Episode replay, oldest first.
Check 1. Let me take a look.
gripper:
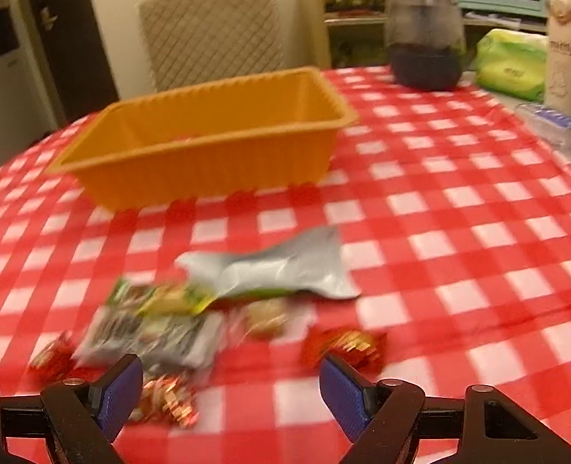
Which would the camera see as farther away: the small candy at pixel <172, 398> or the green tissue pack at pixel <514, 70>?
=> The green tissue pack.
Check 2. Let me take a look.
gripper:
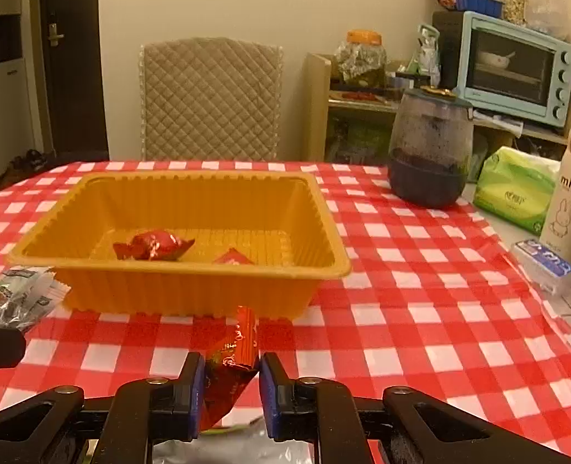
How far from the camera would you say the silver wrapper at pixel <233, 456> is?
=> 0.21 m.
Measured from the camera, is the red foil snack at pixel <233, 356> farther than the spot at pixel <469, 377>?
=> No.
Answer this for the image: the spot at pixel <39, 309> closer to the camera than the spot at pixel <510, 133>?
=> Yes.
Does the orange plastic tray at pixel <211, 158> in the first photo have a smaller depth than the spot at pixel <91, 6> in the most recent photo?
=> Yes.
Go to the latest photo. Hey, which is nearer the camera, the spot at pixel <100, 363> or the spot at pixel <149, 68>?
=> The spot at pixel <100, 363>.
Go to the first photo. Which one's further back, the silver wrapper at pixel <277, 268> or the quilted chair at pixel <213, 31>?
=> The quilted chair.
